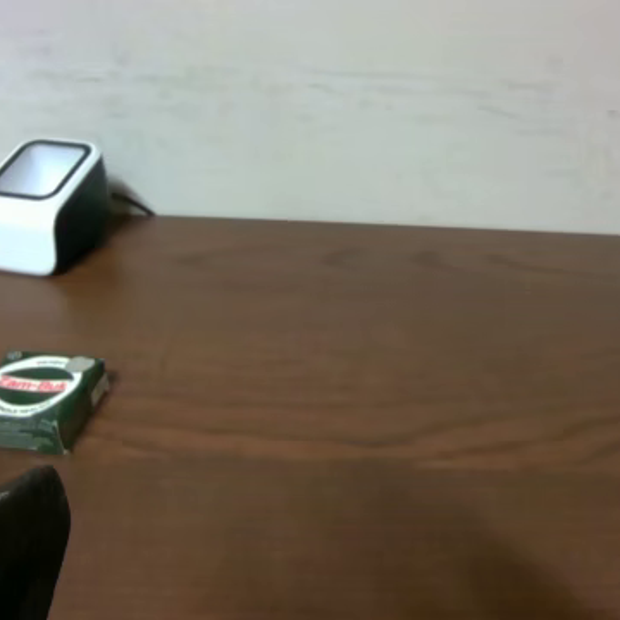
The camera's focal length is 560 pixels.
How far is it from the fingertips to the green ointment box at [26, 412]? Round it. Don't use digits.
twenty-eight centimetres
